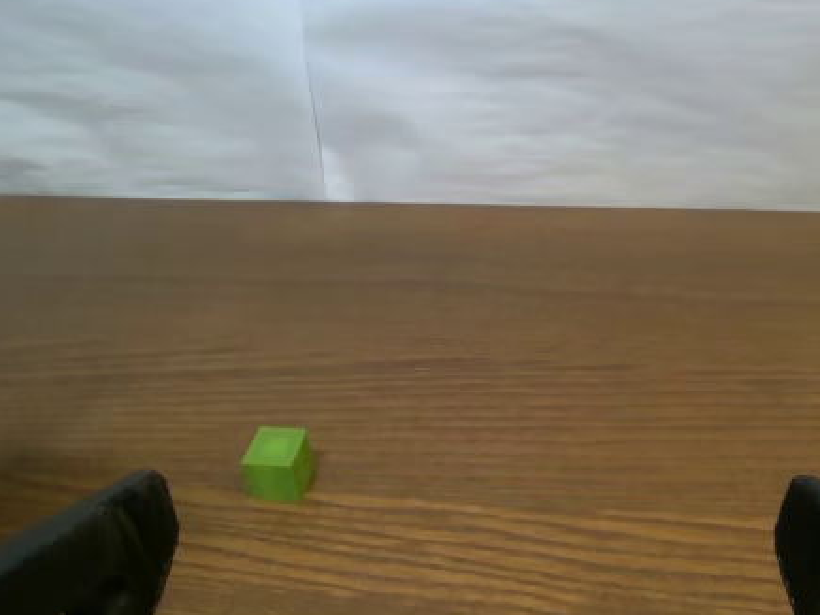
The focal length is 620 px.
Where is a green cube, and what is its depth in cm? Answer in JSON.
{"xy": [279, 461], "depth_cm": 30.6}
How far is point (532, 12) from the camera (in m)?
0.532
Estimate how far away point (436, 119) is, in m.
0.593
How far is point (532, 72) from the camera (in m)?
0.559
